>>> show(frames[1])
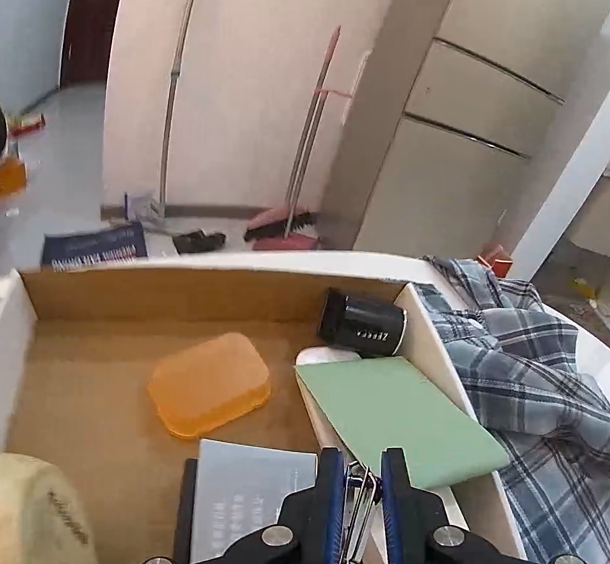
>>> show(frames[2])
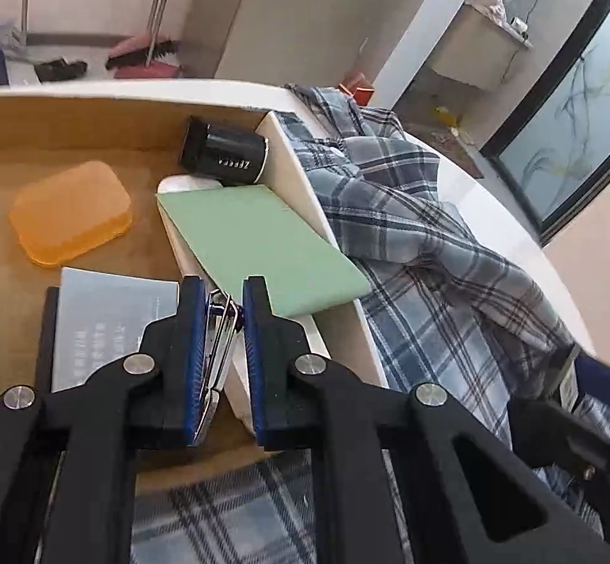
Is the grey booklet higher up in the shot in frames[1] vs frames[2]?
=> no
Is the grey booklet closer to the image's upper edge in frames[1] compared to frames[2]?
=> no
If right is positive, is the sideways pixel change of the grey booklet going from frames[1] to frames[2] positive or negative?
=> negative
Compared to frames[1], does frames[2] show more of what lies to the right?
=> yes
